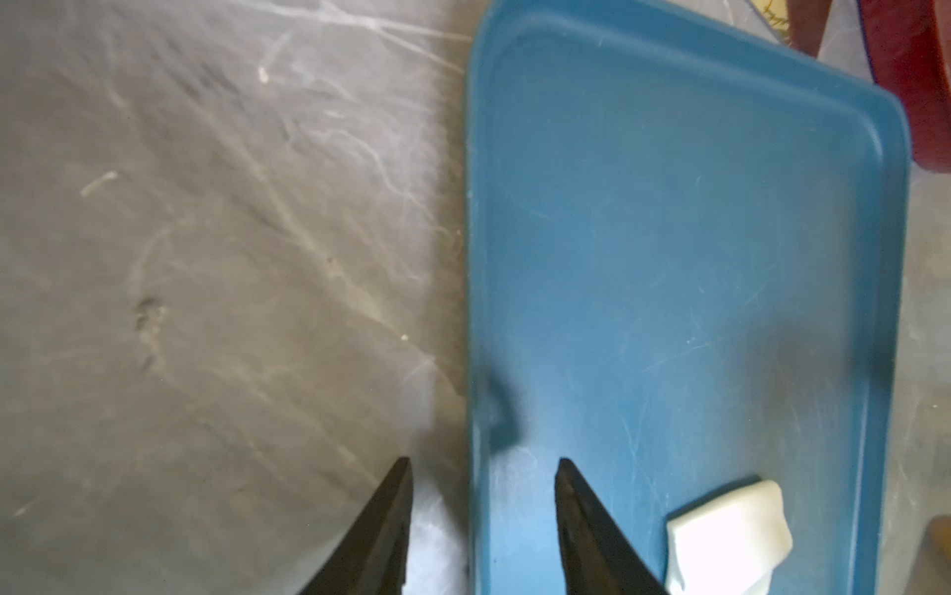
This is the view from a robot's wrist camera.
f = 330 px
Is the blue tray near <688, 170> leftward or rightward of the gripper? right
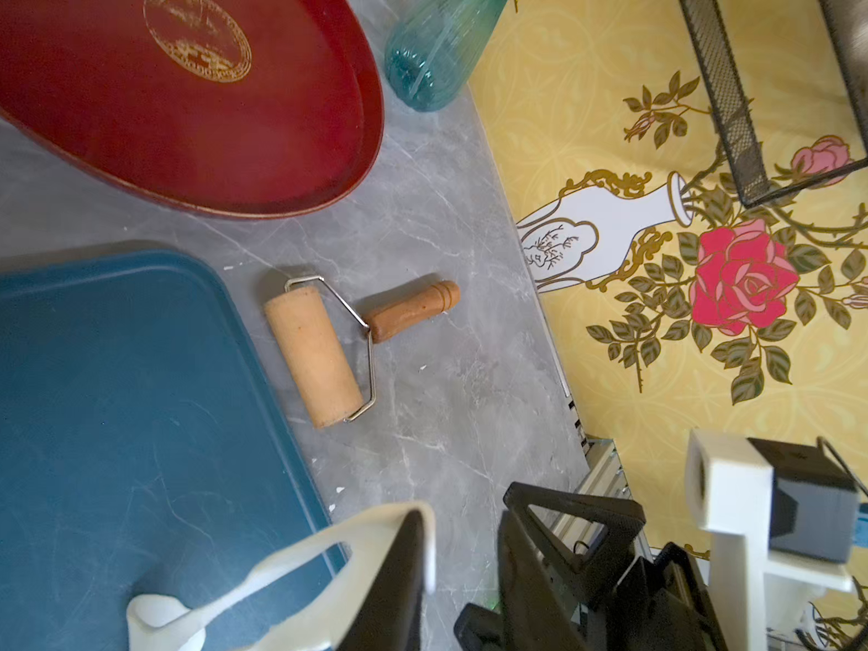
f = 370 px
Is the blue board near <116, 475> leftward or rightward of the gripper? left
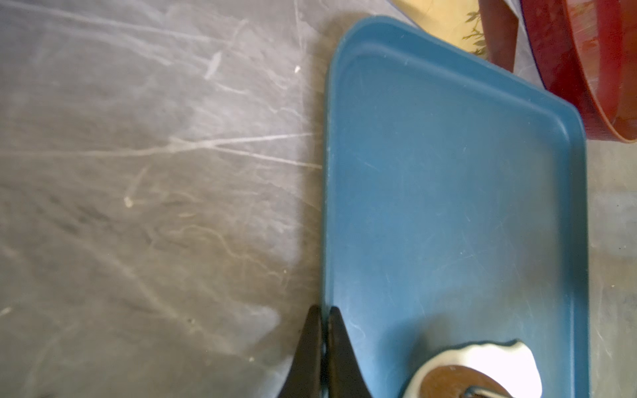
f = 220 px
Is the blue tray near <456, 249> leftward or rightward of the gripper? right
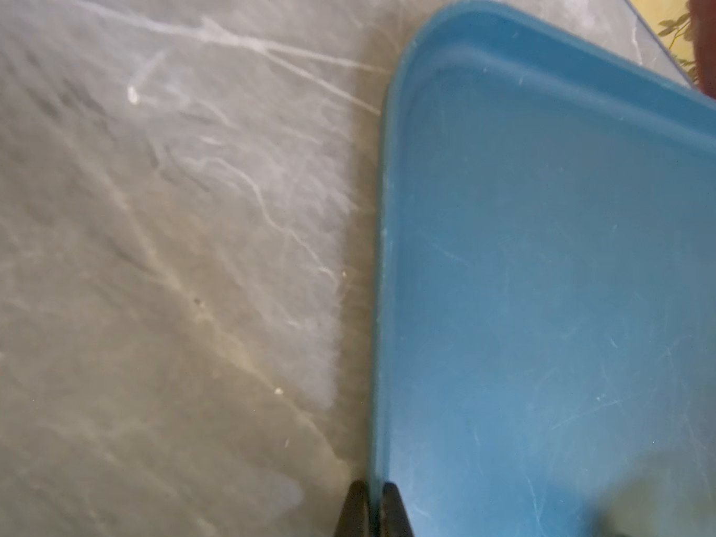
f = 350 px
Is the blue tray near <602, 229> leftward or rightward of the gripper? right
